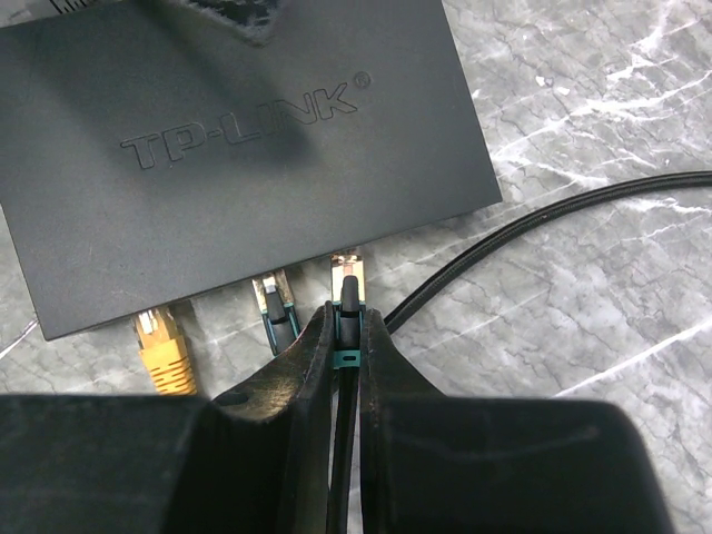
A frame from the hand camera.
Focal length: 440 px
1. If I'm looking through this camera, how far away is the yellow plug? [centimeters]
about 14.8 centimetres
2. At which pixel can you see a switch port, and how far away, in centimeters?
(348, 256), 15.3 centimetres
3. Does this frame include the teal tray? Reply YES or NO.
NO
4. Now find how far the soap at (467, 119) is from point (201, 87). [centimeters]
not in frame
